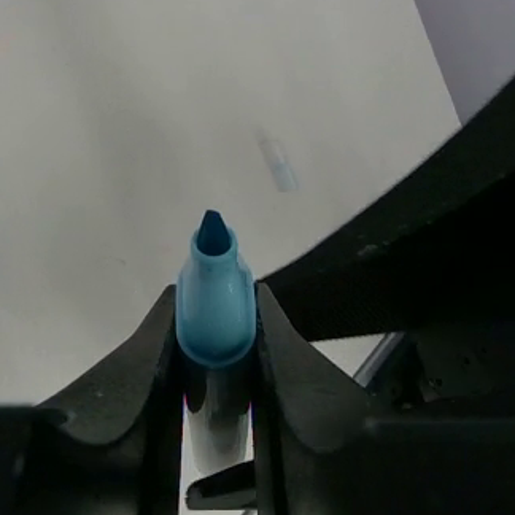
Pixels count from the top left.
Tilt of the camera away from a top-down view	49°
